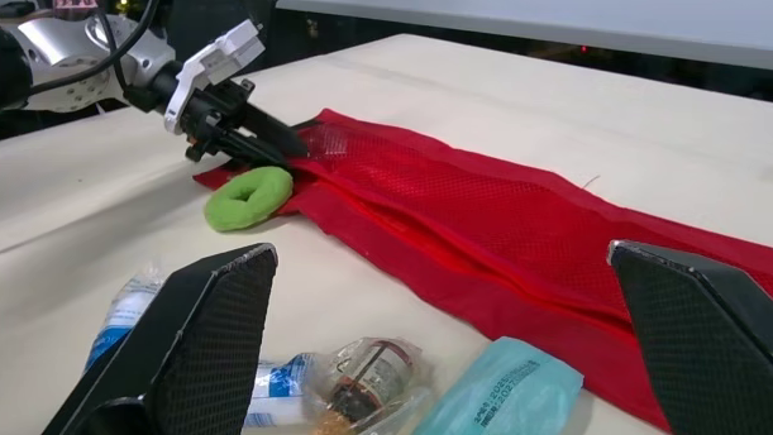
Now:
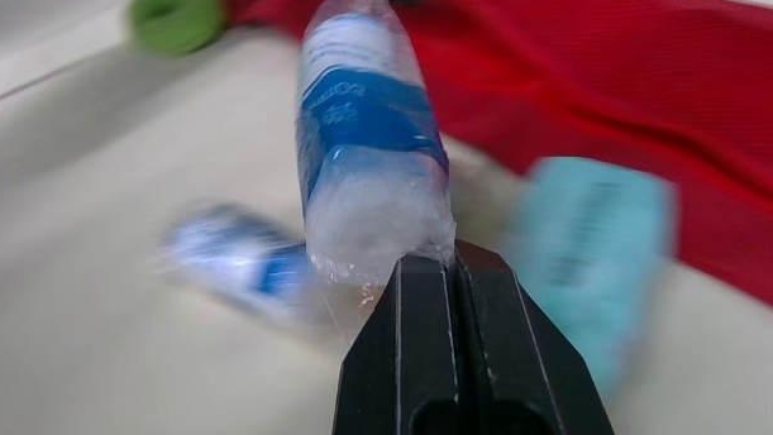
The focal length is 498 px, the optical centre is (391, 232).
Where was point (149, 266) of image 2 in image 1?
out of view
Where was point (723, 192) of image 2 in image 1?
[630, 385]
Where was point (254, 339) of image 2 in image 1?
out of view
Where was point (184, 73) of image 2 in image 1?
hidden
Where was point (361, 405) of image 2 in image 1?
on the gripper
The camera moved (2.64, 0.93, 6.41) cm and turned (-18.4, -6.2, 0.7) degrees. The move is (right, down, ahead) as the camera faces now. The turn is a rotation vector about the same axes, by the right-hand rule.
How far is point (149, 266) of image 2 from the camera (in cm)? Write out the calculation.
Same point in image 1: out of view, so can't triangulate
Depth ≈ 19.2 cm
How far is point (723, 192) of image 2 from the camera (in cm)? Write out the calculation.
Same point in image 1: (630, 385)
Lens distortion: small
Without the rotation = (630, 385) rotated by (18.4, 6.2, -0.7) degrees = (689, 221)
Parallax in x = 689 − 723 = -34 px
Pixels from centre = 689 − 391 = 298 px
Depth = (focal length × move right − pixels from centre × move ahead) ÷ parallax = (498 × 2.64 − 298 × 6.41) ÷ (-34) = (1314.72 − 1910.18) ÷ (-34) = -595.46 ÷ (-34) = 17.5 cm
